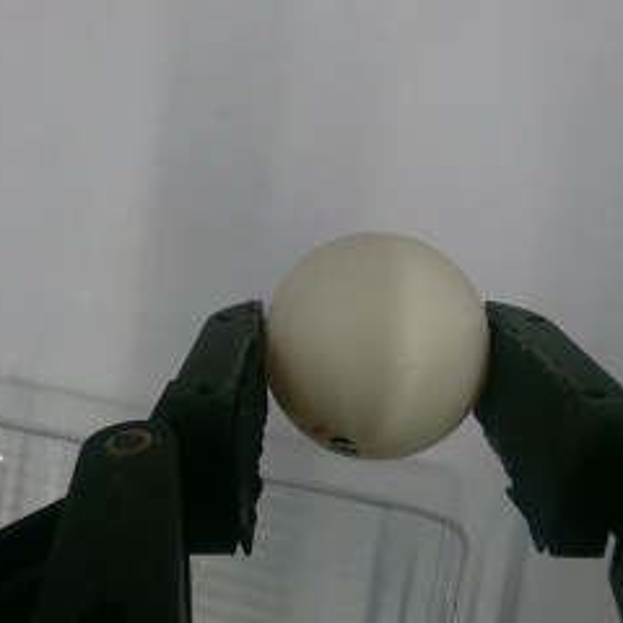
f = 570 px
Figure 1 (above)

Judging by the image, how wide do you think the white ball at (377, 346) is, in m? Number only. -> 0.034
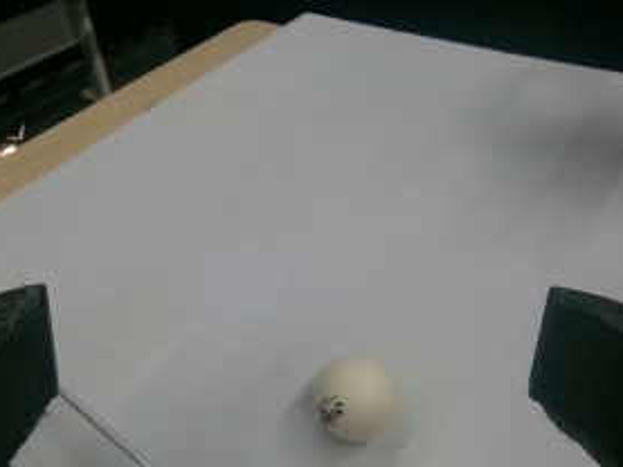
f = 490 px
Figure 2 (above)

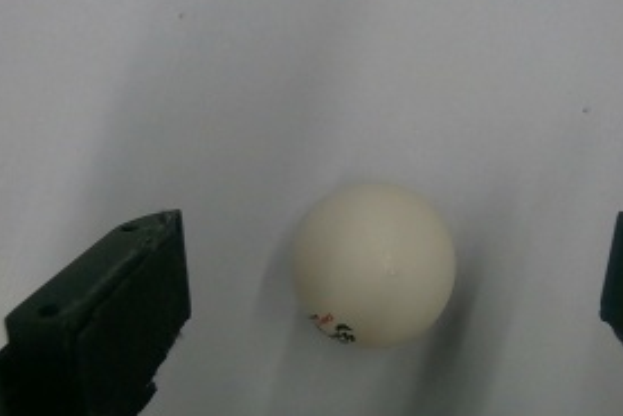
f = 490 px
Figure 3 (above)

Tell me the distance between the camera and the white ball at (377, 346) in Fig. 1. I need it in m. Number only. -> 0.076
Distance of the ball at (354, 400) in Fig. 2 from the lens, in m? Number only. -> 0.221
